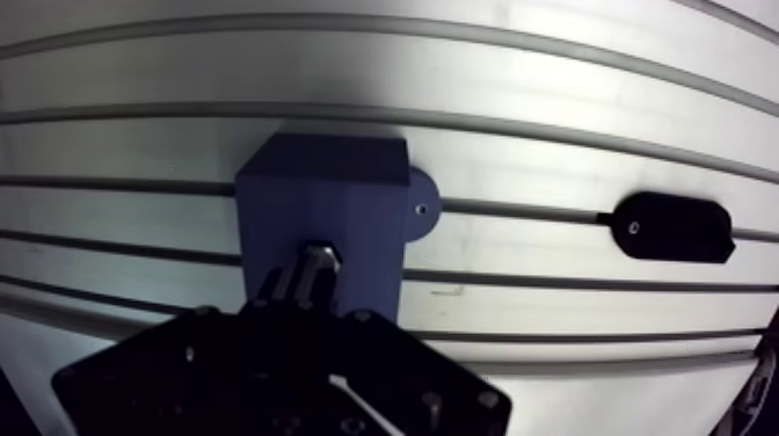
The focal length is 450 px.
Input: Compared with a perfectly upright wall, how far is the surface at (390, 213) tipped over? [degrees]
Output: 87 degrees.
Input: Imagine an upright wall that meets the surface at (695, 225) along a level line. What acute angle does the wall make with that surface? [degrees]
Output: 37 degrees.
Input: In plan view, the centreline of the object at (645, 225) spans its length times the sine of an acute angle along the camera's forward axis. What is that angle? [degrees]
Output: 0 degrees.
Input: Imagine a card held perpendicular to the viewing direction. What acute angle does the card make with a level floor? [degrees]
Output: 26 degrees.
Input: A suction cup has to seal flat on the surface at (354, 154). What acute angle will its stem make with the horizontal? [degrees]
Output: 0 degrees.
